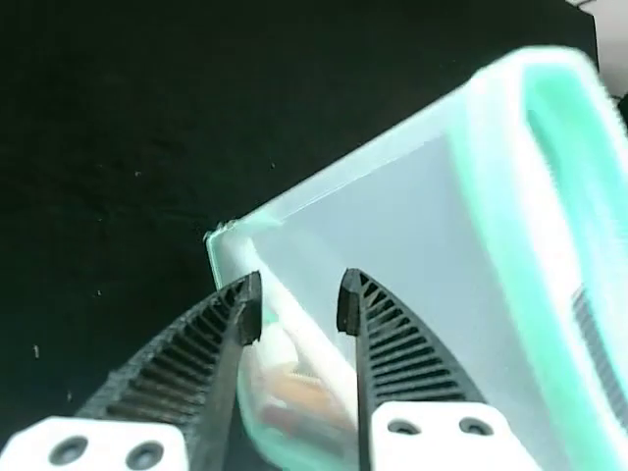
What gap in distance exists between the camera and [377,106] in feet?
1.453

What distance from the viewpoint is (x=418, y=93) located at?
1.491ft

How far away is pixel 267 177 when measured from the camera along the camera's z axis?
0.399 metres

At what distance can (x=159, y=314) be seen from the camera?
1.101ft

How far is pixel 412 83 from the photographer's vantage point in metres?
0.460
